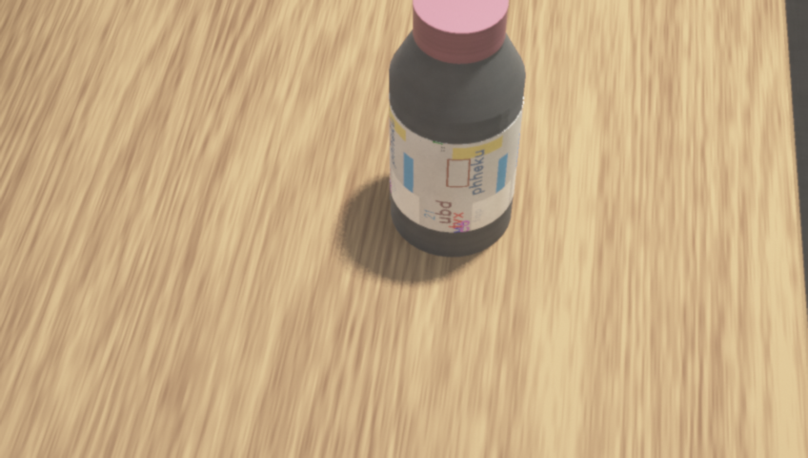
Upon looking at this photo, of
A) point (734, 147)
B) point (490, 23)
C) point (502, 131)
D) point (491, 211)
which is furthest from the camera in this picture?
point (734, 147)

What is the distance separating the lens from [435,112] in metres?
0.406

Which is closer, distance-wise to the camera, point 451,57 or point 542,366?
point 451,57

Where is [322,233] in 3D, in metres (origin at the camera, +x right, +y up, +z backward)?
(-0.030, -0.002, -0.470)

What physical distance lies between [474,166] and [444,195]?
0.057 ft

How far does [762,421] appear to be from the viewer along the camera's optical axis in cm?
42.1

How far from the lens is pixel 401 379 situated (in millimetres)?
431

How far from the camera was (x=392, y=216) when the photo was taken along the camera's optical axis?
47.3 centimetres

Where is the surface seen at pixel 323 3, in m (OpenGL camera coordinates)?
(-0.035, 0.098, -0.548)

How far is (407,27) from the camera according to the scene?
53.9cm

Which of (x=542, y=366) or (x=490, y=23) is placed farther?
(x=542, y=366)

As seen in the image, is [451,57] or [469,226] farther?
[469,226]

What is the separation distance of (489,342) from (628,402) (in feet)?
0.170

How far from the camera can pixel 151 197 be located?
48.1 centimetres

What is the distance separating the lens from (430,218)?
448mm

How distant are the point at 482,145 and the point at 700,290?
0.102 m

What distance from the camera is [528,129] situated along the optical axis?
50.2 cm

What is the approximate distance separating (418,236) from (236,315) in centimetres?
7.1

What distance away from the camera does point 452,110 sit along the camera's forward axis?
0.405 m

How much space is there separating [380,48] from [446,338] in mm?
147

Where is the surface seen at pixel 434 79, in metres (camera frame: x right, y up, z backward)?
(0.010, 0.047, -0.402)

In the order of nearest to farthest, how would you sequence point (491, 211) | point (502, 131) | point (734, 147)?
1. point (502, 131)
2. point (491, 211)
3. point (734, 147)

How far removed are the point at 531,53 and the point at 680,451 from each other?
7.45 inches
